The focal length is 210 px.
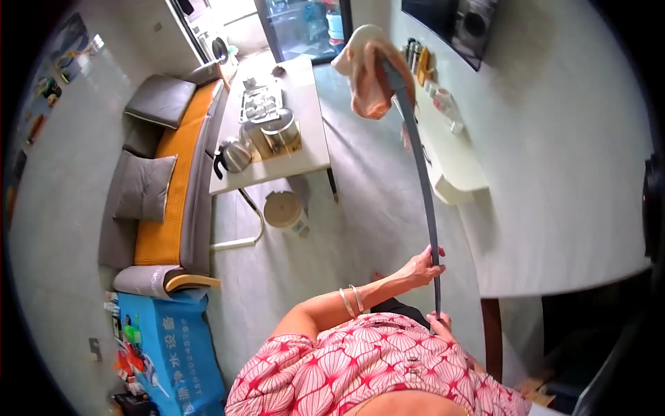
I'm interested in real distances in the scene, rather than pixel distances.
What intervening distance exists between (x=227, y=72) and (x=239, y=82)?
146.9cm

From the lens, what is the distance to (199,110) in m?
1.413

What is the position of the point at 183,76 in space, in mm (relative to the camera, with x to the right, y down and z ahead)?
(-1584, -1385, 1498)

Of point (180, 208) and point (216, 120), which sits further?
point (216, 120)

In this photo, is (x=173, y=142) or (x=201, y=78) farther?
(x=201, y=78)

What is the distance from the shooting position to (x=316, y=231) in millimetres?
1355

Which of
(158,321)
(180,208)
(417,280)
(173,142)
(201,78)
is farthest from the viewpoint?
(201,78)

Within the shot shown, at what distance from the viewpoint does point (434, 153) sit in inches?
42.12

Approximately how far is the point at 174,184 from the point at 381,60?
4.922 feet

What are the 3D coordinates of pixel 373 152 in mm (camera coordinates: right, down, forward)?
(288, -396, 1489)

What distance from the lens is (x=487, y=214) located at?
89.9 cm

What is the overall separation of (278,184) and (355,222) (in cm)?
63.0

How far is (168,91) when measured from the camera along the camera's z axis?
4.940ft

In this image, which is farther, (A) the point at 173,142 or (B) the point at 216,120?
(B) the point at 216,120

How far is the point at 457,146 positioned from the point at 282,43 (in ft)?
7.745

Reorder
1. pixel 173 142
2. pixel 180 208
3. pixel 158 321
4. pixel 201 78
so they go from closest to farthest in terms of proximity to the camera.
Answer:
1. pixel 158 321
2. pixel 180 208
3. pixel 173 142
4. pixel 201 78

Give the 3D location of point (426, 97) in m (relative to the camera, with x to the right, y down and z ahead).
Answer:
(0.586, -0.695, 1.122)

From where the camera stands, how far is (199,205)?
1.203 meters

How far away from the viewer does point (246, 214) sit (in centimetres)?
147.9

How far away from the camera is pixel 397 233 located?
50.15 inches

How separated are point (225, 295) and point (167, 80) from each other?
2.329m

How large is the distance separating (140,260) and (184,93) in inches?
62.68

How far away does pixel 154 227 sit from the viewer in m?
1.027
